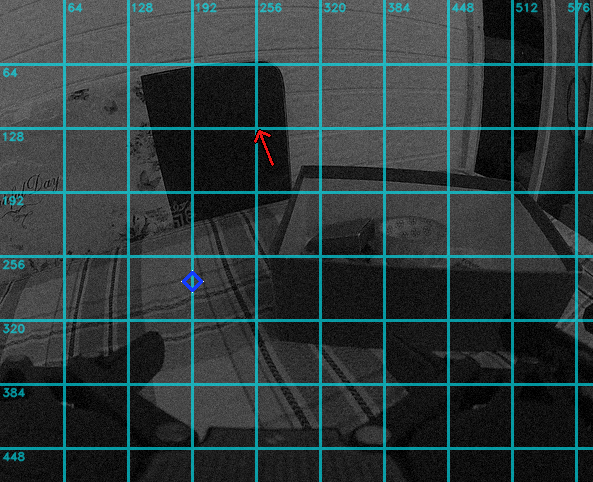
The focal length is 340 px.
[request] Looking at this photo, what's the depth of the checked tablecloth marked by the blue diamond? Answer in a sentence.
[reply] The range from the camera to the checked tablecloth marked by the blue diamond is 14.6 inches.
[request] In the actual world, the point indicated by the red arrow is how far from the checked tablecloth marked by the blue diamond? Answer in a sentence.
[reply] In the real scene, the point indicated by the red arrow and the checked tablecloth marked by the blue diamond are separated by 9.6 inches, point to point.
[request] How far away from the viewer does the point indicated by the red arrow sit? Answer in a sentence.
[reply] From the viewpoint of this photo, the point indicated by the red arrow is 18.9 inches away.
